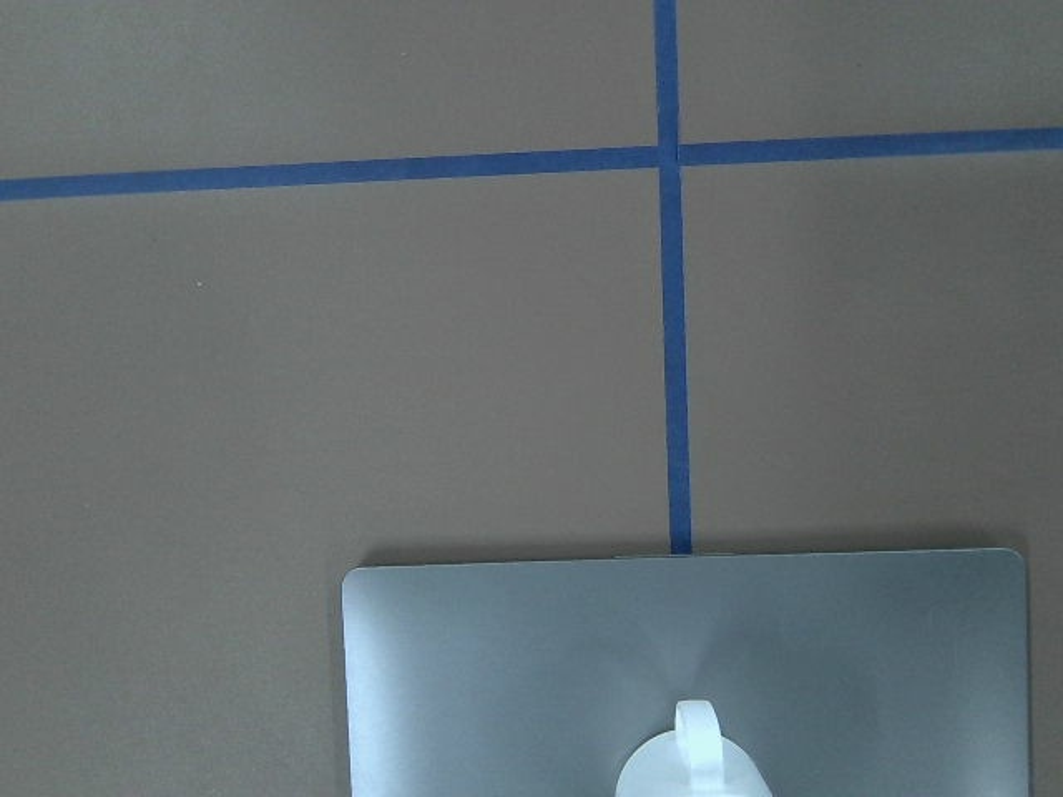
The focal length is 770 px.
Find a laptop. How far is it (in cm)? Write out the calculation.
Pixel: (548, 666)
Edges: (345, 680), (1026, 672)
Apparent span = sqrt((1026 - 345)^2 + (680 - 672)^2) = 681 px
Physical span ≈ 30.2 cm
Distance from the camera = focal length * physical span / apparent span = 770 * 30.2 / 681 = 34.1 cm
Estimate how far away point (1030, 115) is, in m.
0.338
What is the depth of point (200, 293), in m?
0.362
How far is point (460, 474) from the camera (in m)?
0.357
